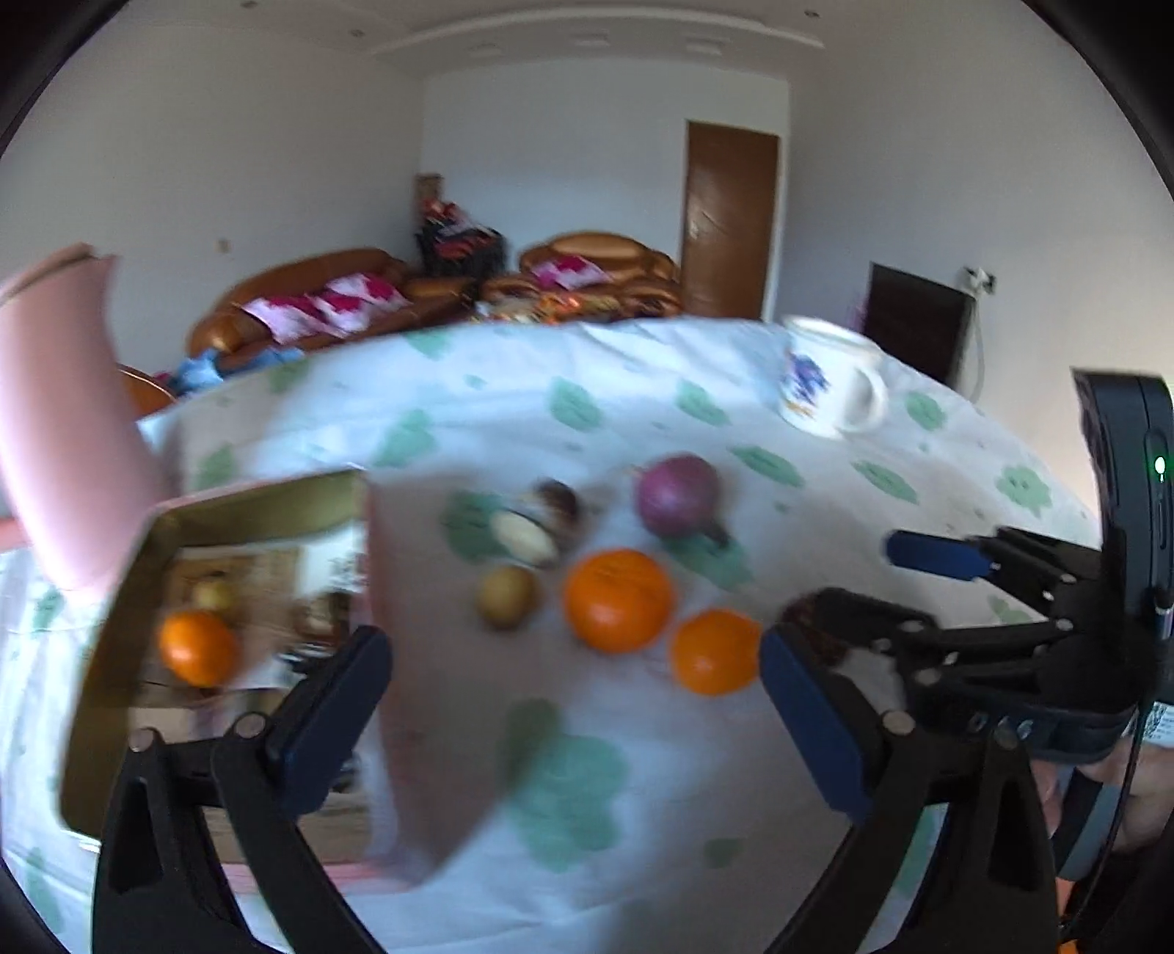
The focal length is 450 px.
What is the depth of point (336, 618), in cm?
15.7
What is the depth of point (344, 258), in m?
2.610
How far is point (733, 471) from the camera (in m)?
0.314
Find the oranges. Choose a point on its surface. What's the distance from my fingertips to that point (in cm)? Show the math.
Where the fingertips would meet: at (573, 618), depth ~ 13.1 cm
Oranges: at (617, 599), depth ~ 17.3 cm
Forward = object depth - fingertip depth = 17.3 - 13.1 = 4.2 cm
Right of the fingertips ~ 1.7 cm
Down from the fingertips ~ 0.4 cm
Distance = sqrt(forward**2 + right**2 + down**2) = sqrt(4.2**2 + 1.7**2 + 0.4**2) = 4.5 cm
